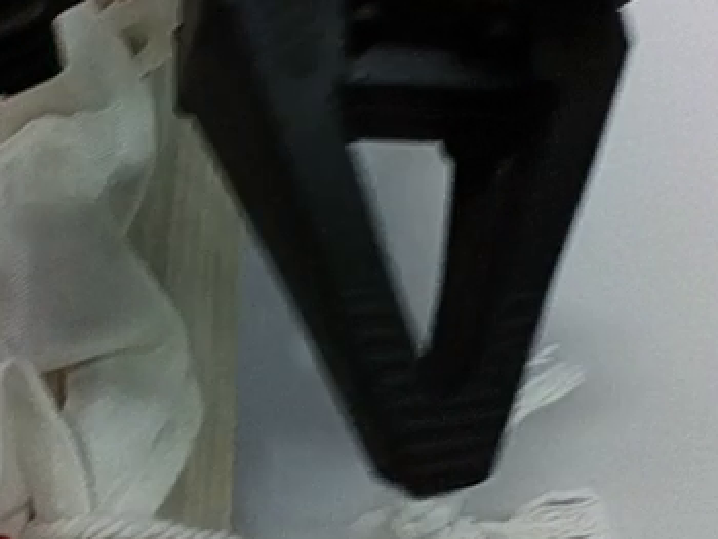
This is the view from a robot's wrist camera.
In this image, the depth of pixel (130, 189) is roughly 6.9 in.
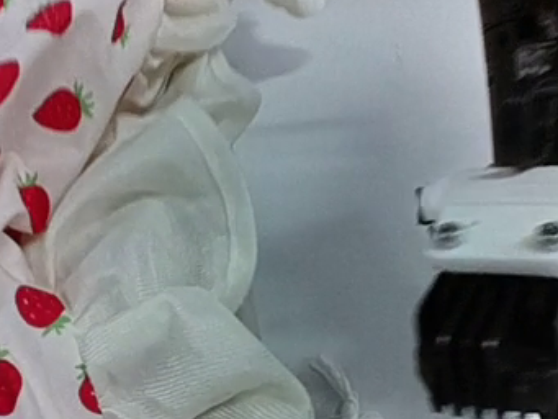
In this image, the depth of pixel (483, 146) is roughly 13.3 in.
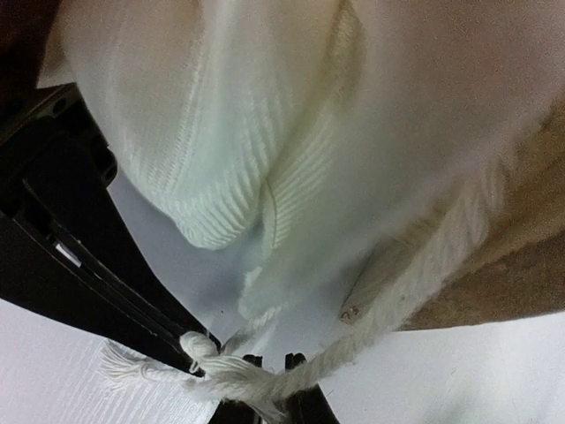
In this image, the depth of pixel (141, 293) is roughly 2.9 in.
